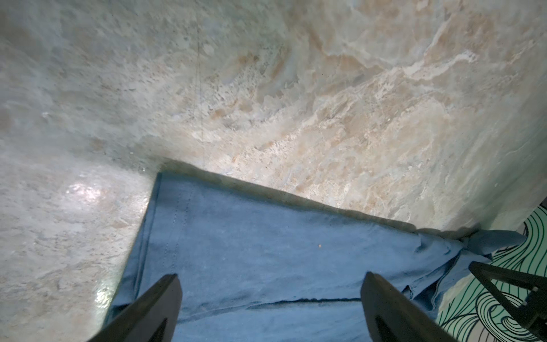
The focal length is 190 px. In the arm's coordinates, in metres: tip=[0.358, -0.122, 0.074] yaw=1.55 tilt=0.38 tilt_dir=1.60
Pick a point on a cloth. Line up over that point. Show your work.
Cloth: pixel (253, 253)
Spot straight below the gripper: (241, 210)
Offset right in the image ~ 0.008 m
Offset up in the image ~ -0.048 m
Image right, in the arm's axes = (cos(yaw), sin(yaw)) = (cos(1.55), sin(1.55)) = (0.021, 1.000)
Image up, in the arm's axes = (-sin(yaw), cos(yaw)) = (-1.000, 0.021)
Move = offset right * image right + offset up * image up = 0.008 * (0.021, 1.000) + (-0.048) * (-1.000, 0.021) = (0.048, 0.007) m
Target = tip + move = (0.358, -0.122) + (0.048, 0.007) = (0.406, -0.115) m
Length of the move = sqrt(0.048**2 + 0.007**2) = 0.049 m
Lined up already (within 0.02 m)? 0.049 >= 0.02, so no
